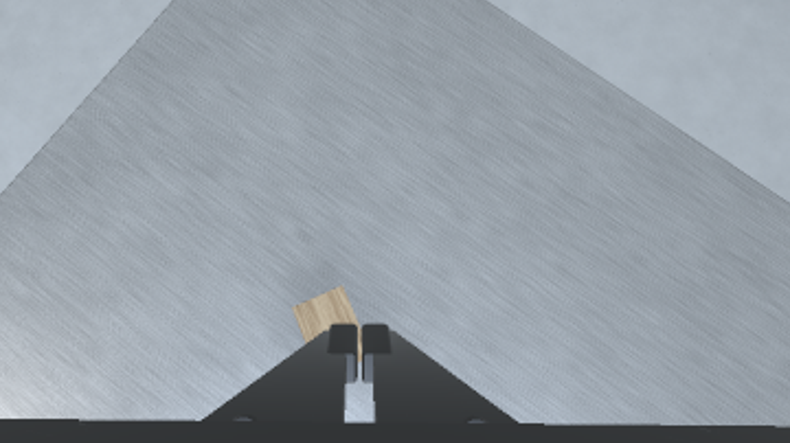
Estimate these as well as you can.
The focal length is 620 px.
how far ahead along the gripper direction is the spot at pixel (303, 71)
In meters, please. 0.358m more.
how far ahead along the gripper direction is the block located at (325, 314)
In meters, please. 0.249m more.
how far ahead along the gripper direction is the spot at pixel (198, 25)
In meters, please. 0.364m more.
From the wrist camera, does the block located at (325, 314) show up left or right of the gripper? Left, no doubt.
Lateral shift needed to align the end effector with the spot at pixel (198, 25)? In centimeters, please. It comes to 13.4cm left.
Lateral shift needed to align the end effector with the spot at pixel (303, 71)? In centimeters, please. I'd say 4.5cm left.
